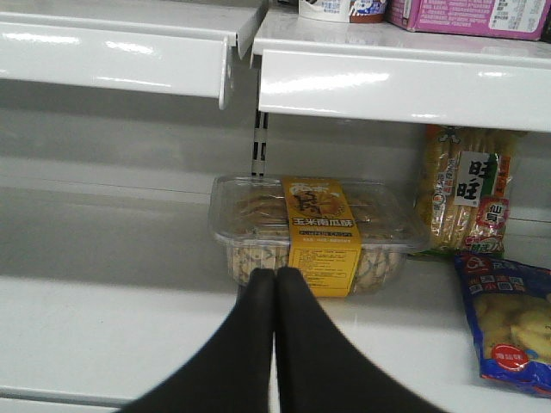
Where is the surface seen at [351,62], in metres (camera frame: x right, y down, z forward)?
(0.035, -0.061, 0.199)

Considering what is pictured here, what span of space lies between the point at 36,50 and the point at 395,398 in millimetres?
236

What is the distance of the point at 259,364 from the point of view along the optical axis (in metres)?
0.07

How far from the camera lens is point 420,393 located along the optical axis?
38.6 cm

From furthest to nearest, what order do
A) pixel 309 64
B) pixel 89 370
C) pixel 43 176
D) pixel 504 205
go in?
pixel 43 176
pixel 504 205
pixel 89 370
pixel 309 64

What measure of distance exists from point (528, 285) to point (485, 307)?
0.07 metres

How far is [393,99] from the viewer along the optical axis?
20.1cm

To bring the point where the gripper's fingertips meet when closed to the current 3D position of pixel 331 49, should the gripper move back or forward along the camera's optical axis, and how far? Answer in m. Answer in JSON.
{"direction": "forward", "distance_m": 0.081}

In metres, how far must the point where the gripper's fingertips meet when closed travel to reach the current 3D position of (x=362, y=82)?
0.12

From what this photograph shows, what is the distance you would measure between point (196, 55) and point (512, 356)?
0.38 meters

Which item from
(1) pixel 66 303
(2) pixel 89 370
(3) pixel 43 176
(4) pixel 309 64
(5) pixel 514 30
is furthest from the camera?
(3) pixel 43 176

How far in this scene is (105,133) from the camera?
620 millimetres

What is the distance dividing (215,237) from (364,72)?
28.2 centimetres

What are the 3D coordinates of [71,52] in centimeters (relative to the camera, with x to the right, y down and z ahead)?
(-10.7, -7.2, 21.9)

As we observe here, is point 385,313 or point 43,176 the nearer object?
point 385,313

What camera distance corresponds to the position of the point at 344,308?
0.47 meters

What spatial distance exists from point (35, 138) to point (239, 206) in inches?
13.85

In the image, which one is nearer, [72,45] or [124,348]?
[72,45]

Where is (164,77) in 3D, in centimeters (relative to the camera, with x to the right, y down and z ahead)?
(-5.9, -6.0, 22.2)

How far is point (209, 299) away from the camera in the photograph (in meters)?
0.48

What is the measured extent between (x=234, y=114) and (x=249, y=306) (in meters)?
0.53

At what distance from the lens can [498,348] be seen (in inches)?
15.68

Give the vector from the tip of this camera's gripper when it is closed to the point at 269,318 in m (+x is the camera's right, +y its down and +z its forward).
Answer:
(-0.002, -0.003, -0.032)

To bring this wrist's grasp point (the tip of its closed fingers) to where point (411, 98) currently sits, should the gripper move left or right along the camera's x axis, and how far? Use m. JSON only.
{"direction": "right", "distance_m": 0.063}

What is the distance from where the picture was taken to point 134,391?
0.37 m

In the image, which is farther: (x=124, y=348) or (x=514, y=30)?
(x=124, y=348)

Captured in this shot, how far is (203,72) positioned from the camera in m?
0.22
